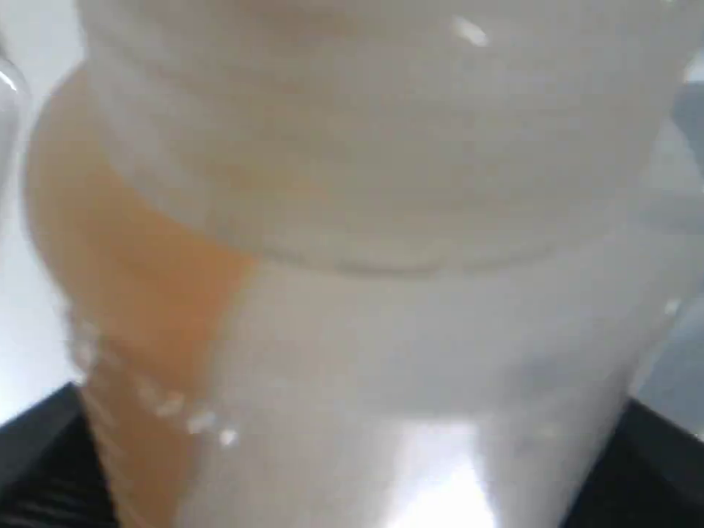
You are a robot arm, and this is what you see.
(1) How far off is the surface at column 12, row 226 from whoever took this picture?
(A) 12.7 inches
(B) 5.8 inches
Solution: A
(2) How far from the surface at column 57, row 45 is the surface at column 12, row 226?
(A) 2.3 inches
(B) 3.7 inches
Solution: B
(3) Between the surface at column 57, row 45 and the surface at column 2, row 293, which is nearer the lens?
(A) the surface at column 2, row 293
(B) the surface at column 57, row 45
Solution: B
(4) what is distance of the surface at column 9, row 319 to the camera
(A) 14.1 inches
(B) 23.9 inches
Solution: A
(5) What depth would a depth sensor at the camera report for the surface at column 24, row 182?
(A) 20.6 inches
(B) 35.7 inches
(C) 11.8 inches
(D) 62.0 inches
Solution: C
(6) Give an estimate of the distance between the surface at column 9, row 319 and the surface at column 24, row 182.
(A) 8.3 inches
(B) 3.8 inches
(C) 1.7 inches
Solution: B
(7) How far away does the surface at column 34, row 133 sit from the point where this was shot?
(A) 5.5 inches
(B) 11.6 inches
(C) 24.4 inches
(D) 2.6 inches
Solution: B
(8) Please give distance of the surface at column 34, row 133 from the surface at column 2, row 293.
(A) 2.3 inches
(B) 3.8 inches
Solution: B
